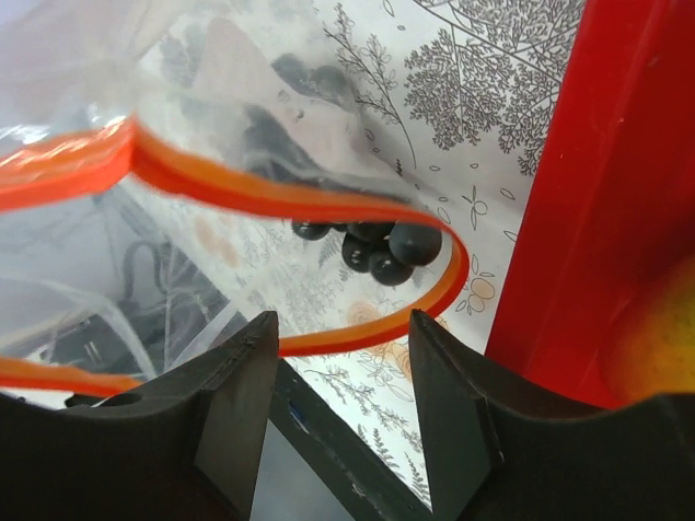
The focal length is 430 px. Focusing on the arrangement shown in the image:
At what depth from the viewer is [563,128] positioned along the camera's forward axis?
0.090 m

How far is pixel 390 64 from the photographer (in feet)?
0.671

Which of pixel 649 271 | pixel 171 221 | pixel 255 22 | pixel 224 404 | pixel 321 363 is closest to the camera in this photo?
pixel 224 404

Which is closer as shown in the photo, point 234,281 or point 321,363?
point 321,363

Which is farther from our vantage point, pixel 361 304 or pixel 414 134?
pixel 361 304

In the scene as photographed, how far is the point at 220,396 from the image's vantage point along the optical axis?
81mm

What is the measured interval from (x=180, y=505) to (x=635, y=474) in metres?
0.063

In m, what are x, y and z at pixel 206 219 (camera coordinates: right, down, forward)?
(-0.134, -0.039, 0.408)

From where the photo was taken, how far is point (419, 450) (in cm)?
29.9

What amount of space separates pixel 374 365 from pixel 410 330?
0.168 metres

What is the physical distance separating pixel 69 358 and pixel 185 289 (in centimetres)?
13.1

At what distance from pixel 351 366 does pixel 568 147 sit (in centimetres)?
25.7

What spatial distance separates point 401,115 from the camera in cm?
21.1

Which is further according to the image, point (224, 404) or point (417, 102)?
point (417, 102)

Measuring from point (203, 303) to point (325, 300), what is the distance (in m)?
0.201

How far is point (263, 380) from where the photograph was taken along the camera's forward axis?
0.120m

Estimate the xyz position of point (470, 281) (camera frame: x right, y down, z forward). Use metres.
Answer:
(0.062, 0.011, 0.217)

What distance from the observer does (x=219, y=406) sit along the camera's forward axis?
80mm

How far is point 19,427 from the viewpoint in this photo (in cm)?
3.7

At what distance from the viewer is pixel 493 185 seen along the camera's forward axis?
19.0 cm

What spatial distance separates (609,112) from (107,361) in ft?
1.384

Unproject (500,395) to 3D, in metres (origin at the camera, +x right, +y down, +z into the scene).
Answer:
(0.028, 0.024, 0.077)

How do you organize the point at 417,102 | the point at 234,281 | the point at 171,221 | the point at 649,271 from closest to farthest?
the point at 649,271 < the point at 417,102 < the point at 234,281 < the point at 171,221
